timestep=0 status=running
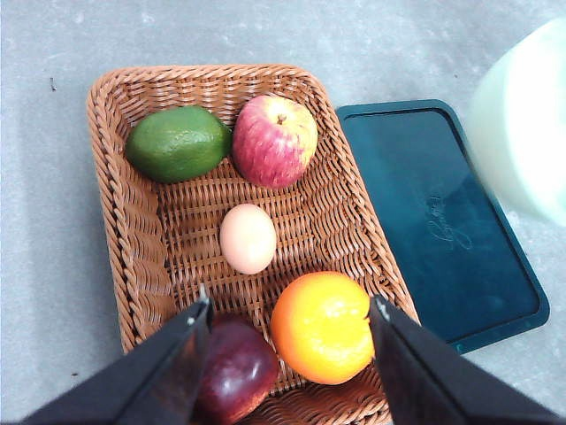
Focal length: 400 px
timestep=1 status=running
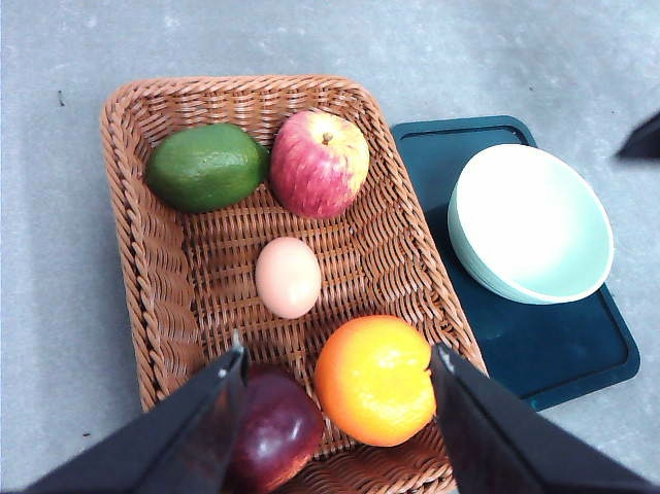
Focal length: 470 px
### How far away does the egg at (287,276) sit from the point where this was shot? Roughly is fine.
Estimated at 31 cm.

